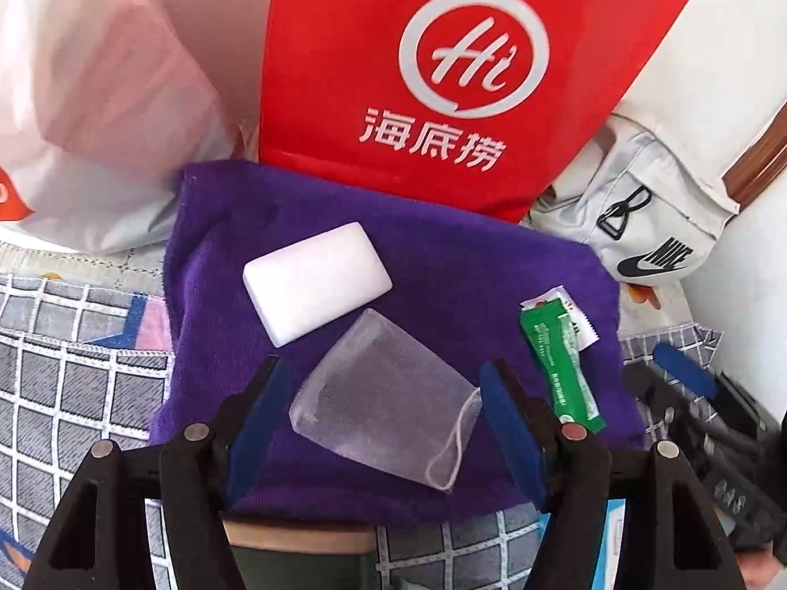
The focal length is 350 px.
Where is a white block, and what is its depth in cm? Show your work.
Pixel: (306, 284)
Edge pixels: (297, 242), (334, 318)
Span in pixels = sqrt((334 - 297)^2 + (318 - 242)^2) = 85 px
Physical span: about 4.9 cm
Depth = focal length * physical span / span in pixels = 350 * 4.9 / 85 = 20.2 cm
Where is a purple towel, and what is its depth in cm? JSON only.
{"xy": [461, 271], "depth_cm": 27.4}
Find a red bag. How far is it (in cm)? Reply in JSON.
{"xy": [455, 33], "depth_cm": 14.8}
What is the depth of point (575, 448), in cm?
6.6
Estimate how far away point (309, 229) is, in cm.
23.7
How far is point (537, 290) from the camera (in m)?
0.293
